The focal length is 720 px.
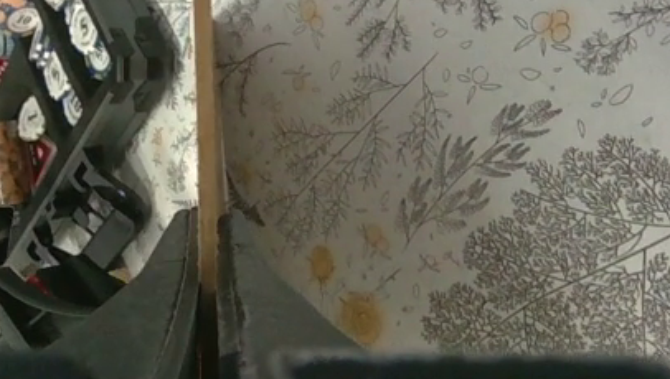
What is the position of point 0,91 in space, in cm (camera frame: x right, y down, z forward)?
(-28.8, -8.4, 57.5)

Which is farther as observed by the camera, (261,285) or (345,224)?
(345,224)

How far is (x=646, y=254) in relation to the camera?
30.8 centimetres

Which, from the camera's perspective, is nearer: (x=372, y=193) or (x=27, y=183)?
(x=372, y=193)

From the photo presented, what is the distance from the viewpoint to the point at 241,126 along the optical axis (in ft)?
1.494

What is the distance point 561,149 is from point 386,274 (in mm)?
118

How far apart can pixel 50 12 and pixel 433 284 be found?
346 millimetres

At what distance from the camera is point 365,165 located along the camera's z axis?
15.48 inches

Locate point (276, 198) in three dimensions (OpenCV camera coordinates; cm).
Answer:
(-3.7, 0.5, 44.3)

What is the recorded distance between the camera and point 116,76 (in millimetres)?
451

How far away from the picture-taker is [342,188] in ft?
1.333

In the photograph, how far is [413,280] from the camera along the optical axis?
384 mm

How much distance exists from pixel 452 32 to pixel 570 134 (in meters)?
0.072

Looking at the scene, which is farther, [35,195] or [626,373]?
[35,195]

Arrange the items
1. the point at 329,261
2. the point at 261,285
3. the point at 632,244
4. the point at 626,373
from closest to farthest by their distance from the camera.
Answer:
the point at 626,373, the point at 261,285, the point at 632,244, the point at 329,261

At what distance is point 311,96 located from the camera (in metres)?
0.413

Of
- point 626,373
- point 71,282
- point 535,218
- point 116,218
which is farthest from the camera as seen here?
point 116,218

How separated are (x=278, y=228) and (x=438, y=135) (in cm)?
13.1

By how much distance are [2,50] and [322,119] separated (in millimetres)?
327

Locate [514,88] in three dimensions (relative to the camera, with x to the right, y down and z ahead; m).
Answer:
(0.078, -0.046, 0.333)

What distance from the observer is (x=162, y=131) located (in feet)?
1.689

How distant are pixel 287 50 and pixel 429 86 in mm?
100

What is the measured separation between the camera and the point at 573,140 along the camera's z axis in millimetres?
319
